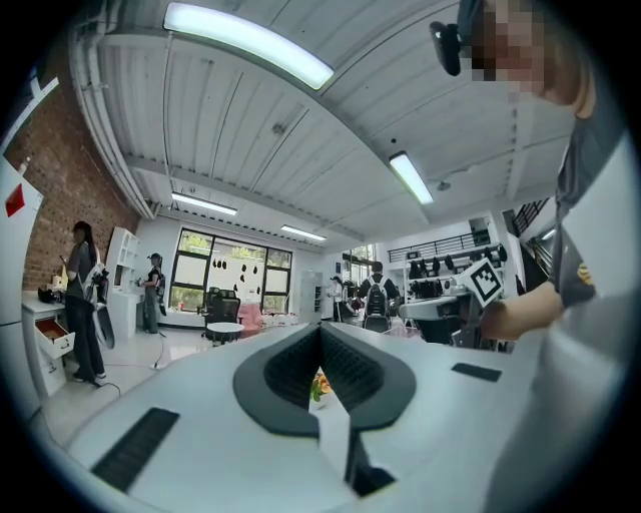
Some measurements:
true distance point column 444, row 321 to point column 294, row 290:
5.1m
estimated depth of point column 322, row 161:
1.9m
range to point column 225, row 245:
4.2m
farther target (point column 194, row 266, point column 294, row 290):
point column 294, row 290
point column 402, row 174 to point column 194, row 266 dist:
5.0m
